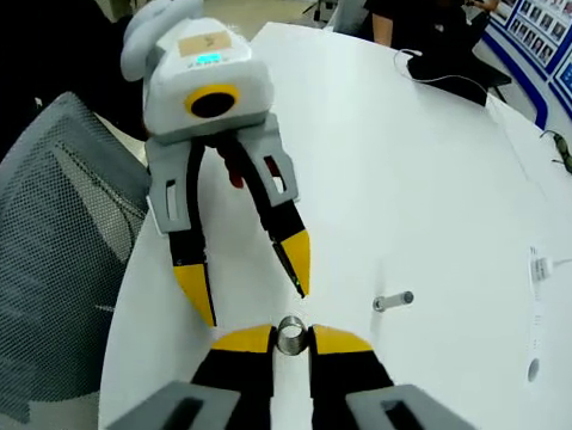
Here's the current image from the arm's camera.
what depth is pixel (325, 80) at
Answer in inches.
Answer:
About 15.1 inches
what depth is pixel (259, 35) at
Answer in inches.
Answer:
About 17.7 inches
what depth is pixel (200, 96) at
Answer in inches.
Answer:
About 4.0 inches
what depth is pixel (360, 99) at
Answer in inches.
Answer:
About 14.5 inches
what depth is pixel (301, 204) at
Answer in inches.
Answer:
About 10.9 inches
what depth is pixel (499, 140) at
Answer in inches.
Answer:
About 15.1 inches
